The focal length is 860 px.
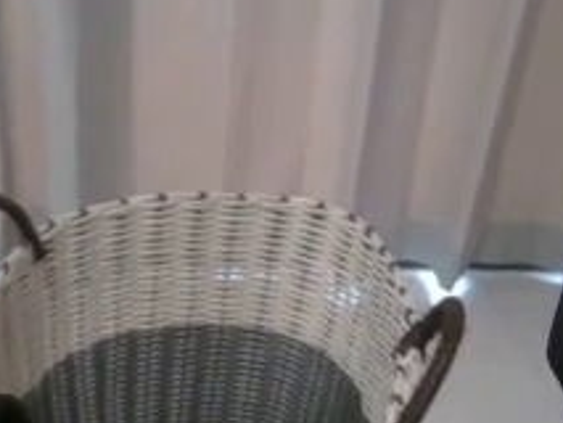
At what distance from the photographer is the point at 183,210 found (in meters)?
0.796

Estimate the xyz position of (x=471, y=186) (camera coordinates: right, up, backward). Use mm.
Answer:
(314, 37, -1507)

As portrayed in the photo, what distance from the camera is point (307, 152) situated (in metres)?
1.506

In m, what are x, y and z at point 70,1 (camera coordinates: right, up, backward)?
(-0.313, 0.307, -1.273)

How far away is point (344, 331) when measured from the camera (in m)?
0.823

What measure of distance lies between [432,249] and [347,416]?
80.7 cm

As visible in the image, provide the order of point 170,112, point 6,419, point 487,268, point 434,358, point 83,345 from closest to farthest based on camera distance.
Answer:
point 6,419 < point 434,358 < point 83,345 < point 170,112 < point 487,268

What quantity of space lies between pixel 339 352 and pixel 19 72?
79.1 centimetres

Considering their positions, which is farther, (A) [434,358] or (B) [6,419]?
(A) [434,358]

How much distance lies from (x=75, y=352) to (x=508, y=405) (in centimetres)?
77.8

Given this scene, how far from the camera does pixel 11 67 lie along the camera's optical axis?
1.355m

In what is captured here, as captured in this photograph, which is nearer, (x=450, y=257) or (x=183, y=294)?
(x=183, y=294)

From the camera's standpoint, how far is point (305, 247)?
843 millimetres

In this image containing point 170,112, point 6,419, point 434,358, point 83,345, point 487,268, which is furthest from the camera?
point 487,268

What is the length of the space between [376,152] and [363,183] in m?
0.059

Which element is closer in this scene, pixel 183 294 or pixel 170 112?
pixel 183 294

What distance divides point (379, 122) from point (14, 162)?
612mm

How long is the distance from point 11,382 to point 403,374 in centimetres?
30.1

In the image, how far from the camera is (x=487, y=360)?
1.400m

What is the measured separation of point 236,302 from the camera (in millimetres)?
857

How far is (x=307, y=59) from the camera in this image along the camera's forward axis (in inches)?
56.35

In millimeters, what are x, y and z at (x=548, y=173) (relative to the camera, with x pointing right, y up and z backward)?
(463, 62, -1593)

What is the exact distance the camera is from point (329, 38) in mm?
1415
